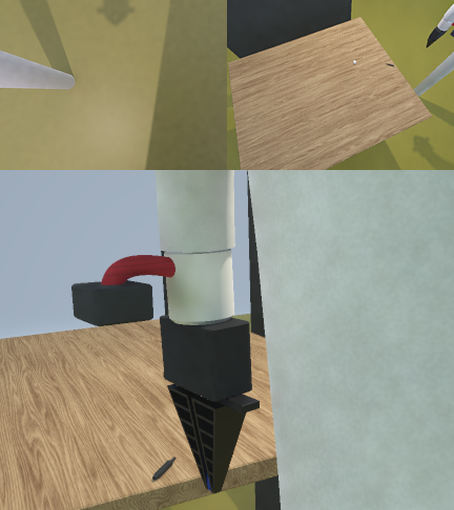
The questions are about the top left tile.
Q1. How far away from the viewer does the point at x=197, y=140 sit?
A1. 1072 millimeters

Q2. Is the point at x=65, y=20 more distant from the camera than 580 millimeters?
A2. Yes

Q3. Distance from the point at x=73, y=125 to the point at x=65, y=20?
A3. 624 millimeters

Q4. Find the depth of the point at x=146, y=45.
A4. 1092 millimeters

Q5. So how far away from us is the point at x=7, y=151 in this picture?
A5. 1085 millimeters

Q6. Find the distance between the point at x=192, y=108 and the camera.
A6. 1077 millimeters

